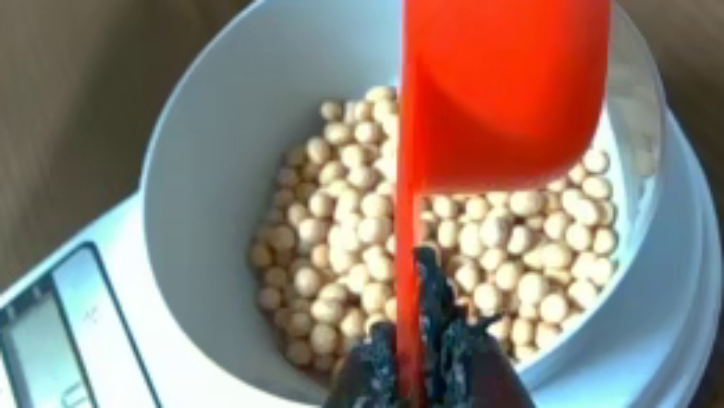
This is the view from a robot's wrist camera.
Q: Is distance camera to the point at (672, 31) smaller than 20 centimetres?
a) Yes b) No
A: b) No
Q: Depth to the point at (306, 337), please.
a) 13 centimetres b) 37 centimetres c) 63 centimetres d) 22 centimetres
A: d) 22 centimetres
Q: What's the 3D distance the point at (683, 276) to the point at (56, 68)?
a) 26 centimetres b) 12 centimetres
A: a) 26 centimetres
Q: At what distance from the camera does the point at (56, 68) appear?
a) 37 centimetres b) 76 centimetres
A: a) 37 centimetres
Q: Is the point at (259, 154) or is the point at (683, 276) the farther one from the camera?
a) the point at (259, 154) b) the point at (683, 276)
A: a) the point at (259, 154)
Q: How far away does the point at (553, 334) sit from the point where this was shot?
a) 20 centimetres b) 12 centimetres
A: a) 20 centimetres
